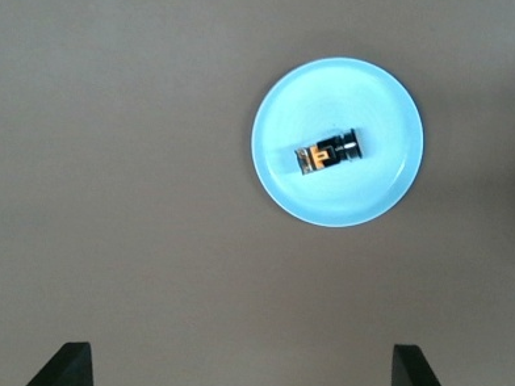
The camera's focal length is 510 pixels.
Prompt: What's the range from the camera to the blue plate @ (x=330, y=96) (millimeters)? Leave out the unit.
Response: 558

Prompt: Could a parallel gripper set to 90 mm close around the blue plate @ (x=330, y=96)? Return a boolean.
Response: false

